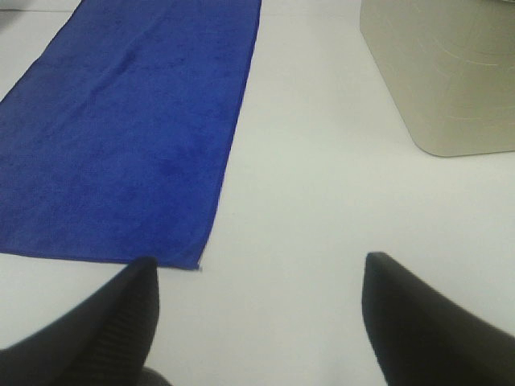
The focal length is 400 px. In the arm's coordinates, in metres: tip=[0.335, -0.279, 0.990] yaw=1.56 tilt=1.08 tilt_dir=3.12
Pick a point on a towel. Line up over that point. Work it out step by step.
Towel: at (129, 137)
Where the gripper would land: below the picture
Offset right in the picture ≈ -0.143 m
Offset up in the picture ≈ 0.301 m
Picture right, in the arm's axes = (cos(yaw), sin(yaw)) = (cos(1.56), sin(1.56)) = (0.011, 1.000)
Picture up, in the arm's axes = (-sin(yaw), cos(yaw)) = (-1.000, 0.011)
Move = offset right * picture right + offset up * picture up = -0.143 * (0.011, 1.000) + 0.301 * (-1.000, 0.011) = (-0.303, -0.140) m
Target = tip + move = (0.335, -0.279) + (-0.303, -0.140) = (0.032, -0.419) m
Distance to move = sqrt((-0.303)^2 + (-0.140)^2) = 0.334 m
Lined up to begin with (within 0.02 m)? 0.334 >= 0.02, so no
